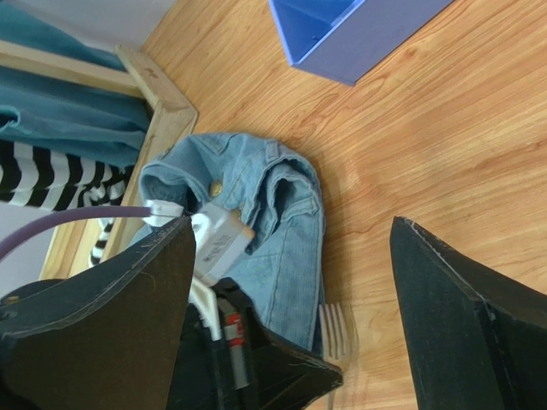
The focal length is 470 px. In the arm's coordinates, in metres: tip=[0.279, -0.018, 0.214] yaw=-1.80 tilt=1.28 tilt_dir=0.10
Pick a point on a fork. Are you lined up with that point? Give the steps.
Fork: at (335, 327)
Spot straight below the gripper: (534, 252)
Error right in the picture ~ -0.169 m
Error up in the picture ~ -0.053 m
Picture right, in the arm's axes = (cos(yaw), sin(yaw)) = (cos(-1.80), sin(-1.80)) = (-0.227, -0.974)
Picture up, in the arm's axes = (-sin(yaw), cos(yaw)) = (0.974, -0.227)
Move = error right * picture right + error up * picture up = -0.169 * (-0.227, -0.974) + (-0.053) * (0.974, -0.227) = (-0.013, 0.177) m
Goal = tip + move = (0.279, -0.018) + (-0.013, 0.177) = (0.266, 0.159) m
Distance to move = sqrt((-0.013)**2 + 0.177**2) = 0.177 m
Lined up (within 0.02 m)? 0.177 >= 0.02, so no
